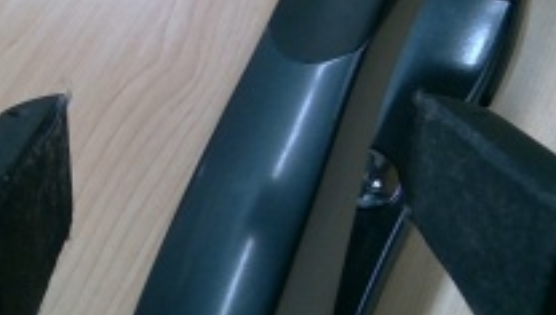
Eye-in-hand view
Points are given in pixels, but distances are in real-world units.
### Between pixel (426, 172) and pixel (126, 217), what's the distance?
18.0 centimeters

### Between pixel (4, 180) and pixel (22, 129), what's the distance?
1.5 centimeters

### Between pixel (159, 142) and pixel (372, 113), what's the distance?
13.7 centimeters

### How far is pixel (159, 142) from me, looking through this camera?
26.6 centimeters

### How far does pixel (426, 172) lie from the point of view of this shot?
10.3 centimeters

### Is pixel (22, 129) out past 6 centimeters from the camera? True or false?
true

